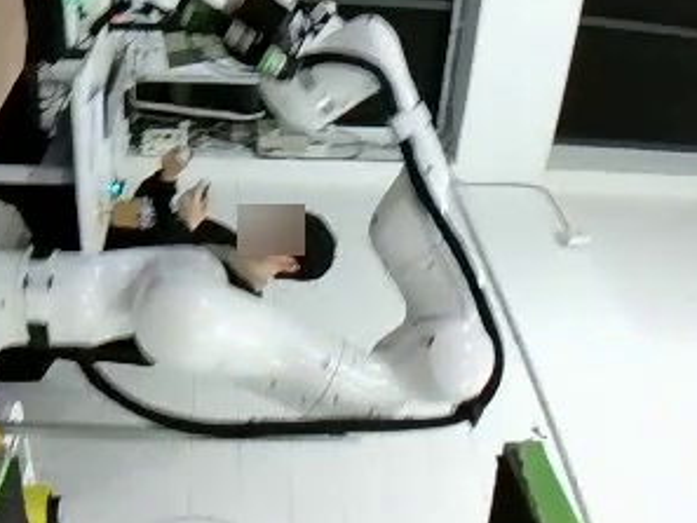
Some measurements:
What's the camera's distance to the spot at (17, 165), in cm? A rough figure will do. 217 cm
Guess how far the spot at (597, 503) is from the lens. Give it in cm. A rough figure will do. 330 cm
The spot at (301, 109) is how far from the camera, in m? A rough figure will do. 1.06 m
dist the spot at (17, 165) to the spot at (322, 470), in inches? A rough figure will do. 73 in
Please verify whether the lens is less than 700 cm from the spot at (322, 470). Yep
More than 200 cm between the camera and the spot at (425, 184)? Nope
